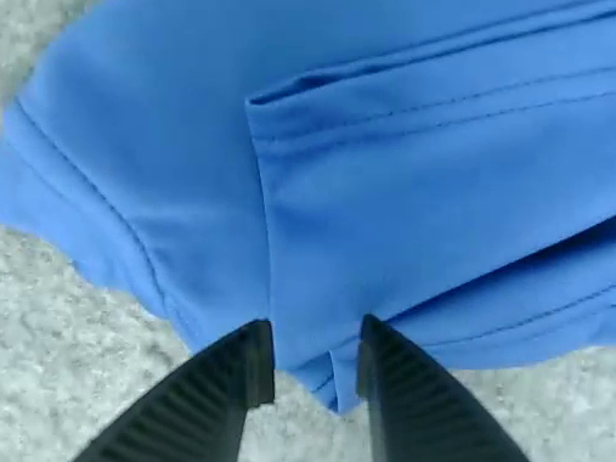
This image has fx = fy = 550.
Question: the depth at point (423,224), in millimeters? Roughly is fine.
Answer: 131 mm

Question: What's the distance from my viewpoint to the blue shirt at (425,170), in millimeters? Roughly is fine.
Answer: 129 mm

Question: How far is point (566,306) from me, looking through this camera, in millimeters? Roughly is fine.
Answer: 138 mm

Question: Camera-wise, point (169,319) or point (410,73), which is closer?
Answer: Point (410,73)

Question: What depth does the camera see point (108,114) at, in millimeters? Roughly is fine.
Answer: 134 mm

Question: Report the point-to-point distance between the blue shirt at (425,170) and point (410,73). Give it in millimeters. Roughly is fine.
Answer: 22 mm

Question: Q: distance between point (108,114) and point (169,319), in millimeters? Roughly is fine.
Answer: 57 mm

